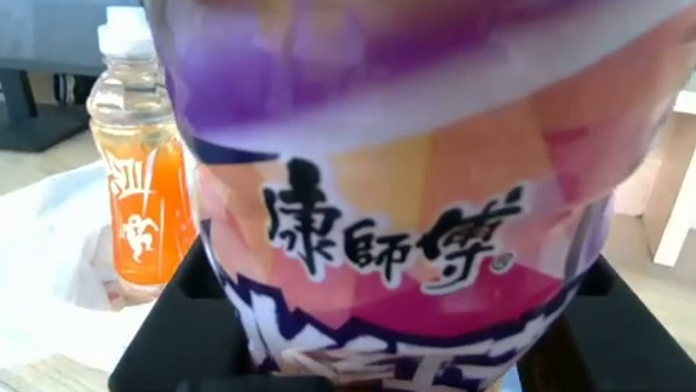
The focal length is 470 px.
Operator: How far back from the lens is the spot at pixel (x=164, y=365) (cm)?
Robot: It's about 7.2 centimeters away.
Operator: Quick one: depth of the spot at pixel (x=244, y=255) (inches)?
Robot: It's about 2.6 inches away.
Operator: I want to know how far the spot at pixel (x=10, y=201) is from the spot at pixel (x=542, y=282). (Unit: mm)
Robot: Just about 391 millimeters.
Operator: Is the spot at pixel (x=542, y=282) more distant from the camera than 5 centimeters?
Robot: yes
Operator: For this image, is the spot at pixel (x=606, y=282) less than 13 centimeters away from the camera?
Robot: yes
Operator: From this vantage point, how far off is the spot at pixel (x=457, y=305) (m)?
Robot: Maybe 0.064 meters.
